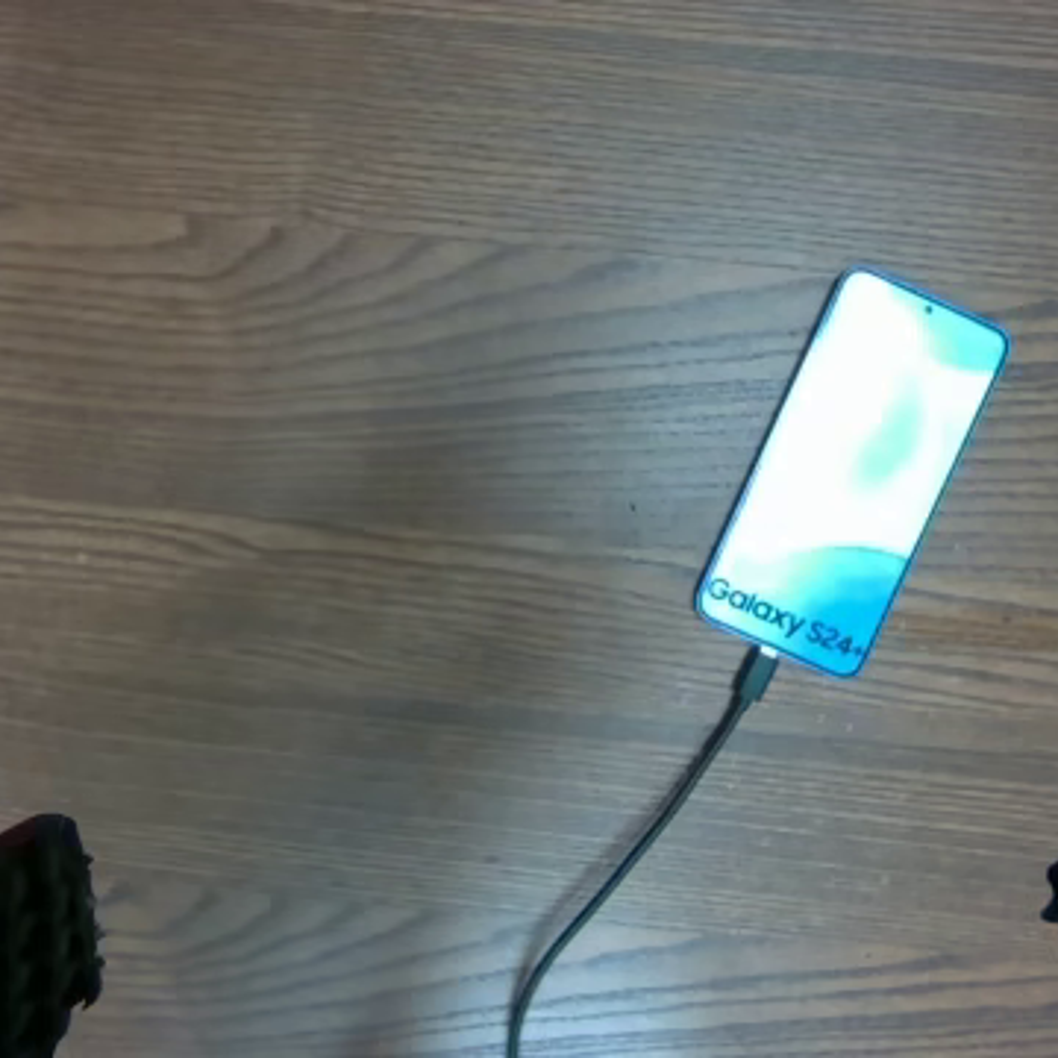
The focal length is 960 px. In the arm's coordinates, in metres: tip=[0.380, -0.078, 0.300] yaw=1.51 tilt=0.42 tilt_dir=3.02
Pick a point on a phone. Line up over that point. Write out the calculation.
Phone: at (894, 380)
Spot straight below the gripper: (531, 587)
Offset right in the picture ≈ 0.147 m
Offset up in the picture ≈ 0.087 m
Picture right, in the arm's axes = (cos(yaw), sin(yaw)) = (cos(1.51), sin(1.51)) = (0.061, 0.998)
Picture up, in the arm's axes = (-sin(yaw), cos(yaw)) = (-0.998, 0.061)
Move = offset right × picture right + offset up × picture up = 0.147 × (0.061, 0.998) + 0.087 × (-0.998, 0.061) = (-0.078, 0.152) m
New position = tip + move = (0.380, -0.078) + (-0.078, 0.152) = (0.302, 0.074) m
Length of the move = √((-0.078)² + 0.152²) = 0.171 m
Already lined up (within 0.02 m)? 0.171 ≥ 0.02, so no
